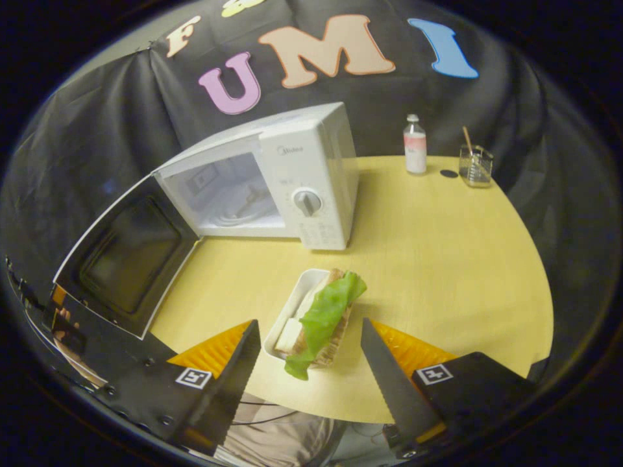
**At what distance from the camera does pixel (425,193) appear?
(A) 9.5 in
(B) 17.6 in
(C) 2.8 in
(D) 5.1 in**
B

**At what distance from the camera does pixel (351,255) appear?
(A) 7.8 in
(B) 14.3 in**
B

**At what distance from the camera does pixel (417,116) appear?
(A) 131.1 in
(B) 18.4 in
(C) 68.1 in
(D) 35.4 in**
B

